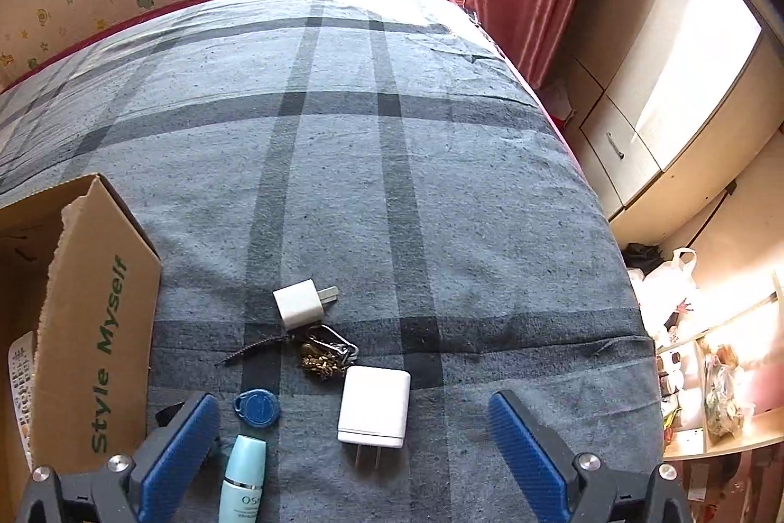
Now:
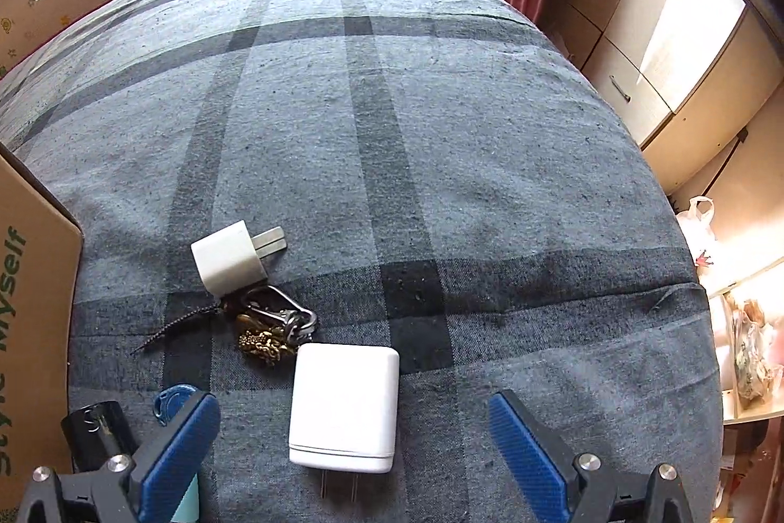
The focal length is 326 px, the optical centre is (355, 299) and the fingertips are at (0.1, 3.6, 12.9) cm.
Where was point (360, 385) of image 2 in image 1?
[387, 393]
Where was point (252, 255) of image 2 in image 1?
[318, 305]
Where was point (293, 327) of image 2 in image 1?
[346, 355]
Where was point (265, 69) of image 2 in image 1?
[314, 142]
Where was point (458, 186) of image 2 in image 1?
[455, 263]
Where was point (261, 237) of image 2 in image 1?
[323, 292]
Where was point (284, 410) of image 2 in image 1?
[331, 409]
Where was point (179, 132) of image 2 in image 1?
[245, 190]
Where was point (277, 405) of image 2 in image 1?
[327, 405]
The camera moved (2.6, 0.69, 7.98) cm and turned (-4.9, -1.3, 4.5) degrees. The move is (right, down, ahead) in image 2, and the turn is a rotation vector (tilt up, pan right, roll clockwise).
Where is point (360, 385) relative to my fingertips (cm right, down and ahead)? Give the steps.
In image 1: (387, 393)
Lens distortion: small
Corrected for the turn = (387, 393) rotated by (4.9, 1.3, -4.5) degrees = (400, 361)
Disparity in x = 400 - 360 = 40 px
Pixels from centre = 400 - 355 = 45 px
Depth = (focal length × move right - pixels from centre × move ahead) / disparity = (326 × 2.6 - 45 × 7.98) / 40 = (847.6 - 359.1) / 40 = 488.5 / 40 = 12.2 cm
Right of the camera = (x - centre x) × depth / focal length = (360 - 355) × 12.2 / 326 = 0.2 cm
Down from the camera = (y - centre y) × depth / focal length = (385 - 299) × 12.2 / 326 = 3.2 cm
From the fingertips = (right, down, depth) - fingertips = (0.2, 3.2, 12.2) - (0.1, 3.6, 12.9) = (0.1, -0.4, -0.7) cm
Between the fingers? yes
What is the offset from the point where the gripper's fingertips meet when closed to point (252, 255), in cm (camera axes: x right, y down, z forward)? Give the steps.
In image 1: (318, 305)
Lens distortion: small
Corrected for the turn = (318, 305) rotated by (4.9, 1.3, -4.5) degrees = (325, 280)
Disparity in x = 325 - 252 = 73 px
Pixels from centre = 325 - 355 = -30 px
Depth = (focal length × move right - pixels from centre × move ahead) / disparity = (326 × 2.6 - (-30) × 7.98) / 73 = (847.6 - (-239.4)) / 73 = 1087 / 73 = 14.9 cm
Right of the camera ≈ -4.9 cm
Down from the camera ≈ -2.1 cm
From the fingertips = (right, down, depth) - fingertips = (-4.9, -2.1, 14.9) - (0.1, 3.6, 12.9) = (-5.0, -5.7, 2.0) cm
Between the fingers? no
